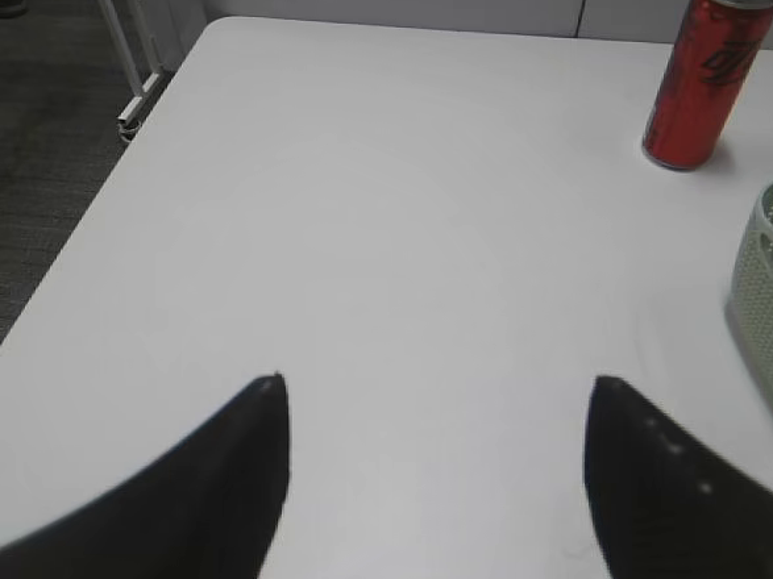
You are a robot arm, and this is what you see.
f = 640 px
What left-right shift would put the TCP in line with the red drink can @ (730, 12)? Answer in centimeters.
19.8 centimetres to the right.
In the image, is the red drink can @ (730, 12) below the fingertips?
No.
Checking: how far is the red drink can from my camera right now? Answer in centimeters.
43.3 centimetres.
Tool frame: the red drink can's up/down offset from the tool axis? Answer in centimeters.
7.1 centimetres up.
